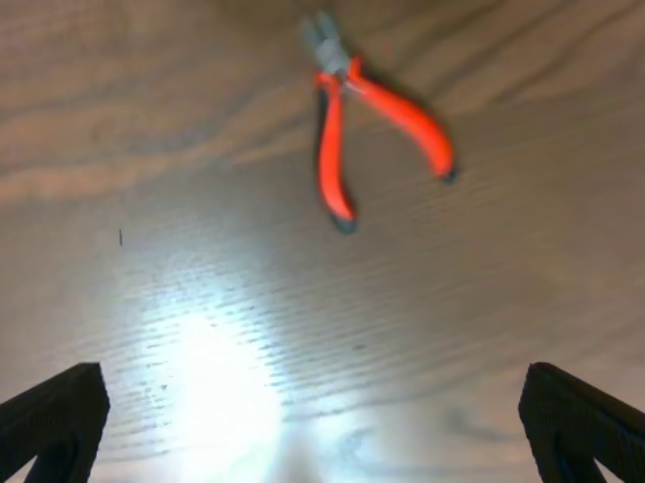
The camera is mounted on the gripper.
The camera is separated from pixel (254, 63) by 21 cm.
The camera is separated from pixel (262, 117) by 22 cm.
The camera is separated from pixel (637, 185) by 25 cm.
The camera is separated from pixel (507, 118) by 23 cm.
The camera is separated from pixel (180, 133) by 22 cm.
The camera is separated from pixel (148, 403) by 26 cm.
